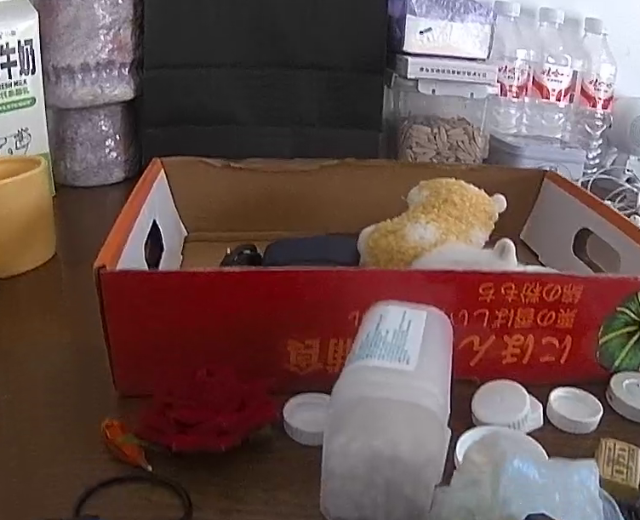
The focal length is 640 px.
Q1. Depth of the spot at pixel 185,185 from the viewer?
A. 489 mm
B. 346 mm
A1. A

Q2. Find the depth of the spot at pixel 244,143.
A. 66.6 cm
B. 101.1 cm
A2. A

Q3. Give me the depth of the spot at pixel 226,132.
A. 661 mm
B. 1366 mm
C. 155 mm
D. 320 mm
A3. A

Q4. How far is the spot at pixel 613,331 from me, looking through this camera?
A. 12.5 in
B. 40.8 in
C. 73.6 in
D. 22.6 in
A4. A

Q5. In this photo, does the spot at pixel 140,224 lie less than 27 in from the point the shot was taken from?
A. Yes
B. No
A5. A

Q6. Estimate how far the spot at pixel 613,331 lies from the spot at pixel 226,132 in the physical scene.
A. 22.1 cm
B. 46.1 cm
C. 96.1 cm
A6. B

